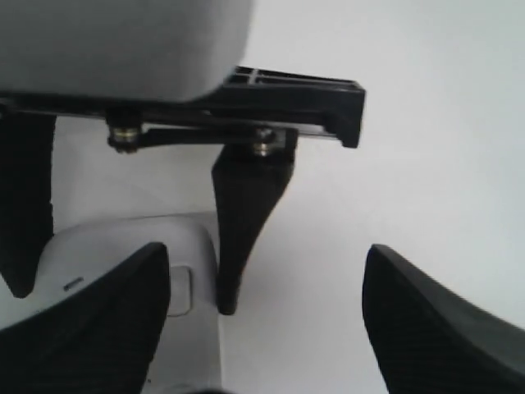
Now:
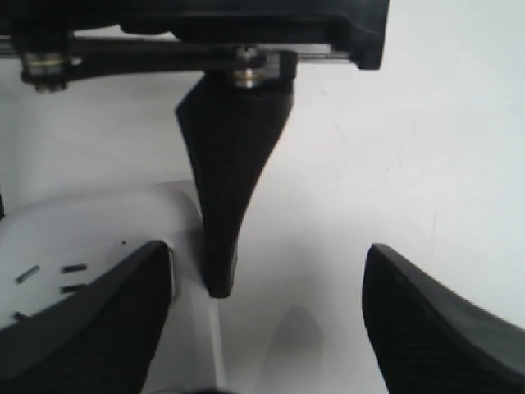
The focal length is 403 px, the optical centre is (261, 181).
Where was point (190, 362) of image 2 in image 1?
[200, 365]
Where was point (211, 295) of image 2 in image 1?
[219, 312]
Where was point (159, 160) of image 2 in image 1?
[181, 196]
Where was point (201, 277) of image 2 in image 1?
[212, 296]
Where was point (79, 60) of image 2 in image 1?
[148, 133]
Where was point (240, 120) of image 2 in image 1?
[255, 179]
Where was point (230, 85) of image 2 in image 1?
[250, 153]
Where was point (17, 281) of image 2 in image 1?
[65, 288]
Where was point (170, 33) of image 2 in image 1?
[209, 114]
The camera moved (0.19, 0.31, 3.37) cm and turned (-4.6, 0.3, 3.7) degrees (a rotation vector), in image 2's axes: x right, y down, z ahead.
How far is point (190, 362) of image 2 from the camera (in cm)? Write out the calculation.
In image 1: (200, 365)
Lens distortion: small
Corrected for the turn = (200, 365) rotated by (4.6, -0.3, -3.7) degrees = (210, 331)
Disparity in y = 331 − 362 = -31 px
Pixels from centre = 331 − 181 = 150 px
Depth = (focal length × move down − pixels from centre × move ahead) / disparity = (403 × 0.31 − 150 × 3.37) / (-31) = (124.93 − 505.5) / (-31) = -380.57 / (-31) = 12.3 cm
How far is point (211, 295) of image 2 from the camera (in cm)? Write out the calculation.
In image 1: (219, 312)
Lens distortion: small
Corrected for the turn = (219, 312) rotated by (4.6, -0.3, -3.7) degrees = (225, 280)
Disparity in y = 280 − 295 = -15 px
Pixels from centre = 280 − 181 = 99 px
Depth = (focal length × move down − pixels from centre × move ahead) / disparity = (403 × 0.31 − 99 × 3.37) / (-15) = (124.93 − 333.63) / (-15) = -208.7 / (-15) = 13.9 cm
